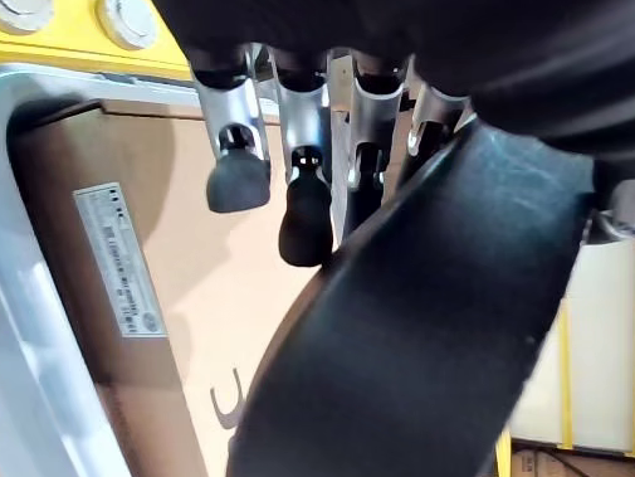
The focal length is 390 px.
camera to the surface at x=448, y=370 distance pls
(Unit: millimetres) 77 mm
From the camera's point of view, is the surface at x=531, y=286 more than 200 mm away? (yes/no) no
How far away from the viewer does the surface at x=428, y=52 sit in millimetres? 63 mm
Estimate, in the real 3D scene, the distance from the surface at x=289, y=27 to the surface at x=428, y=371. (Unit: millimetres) 73 mm
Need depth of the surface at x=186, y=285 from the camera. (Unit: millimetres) 276 mm
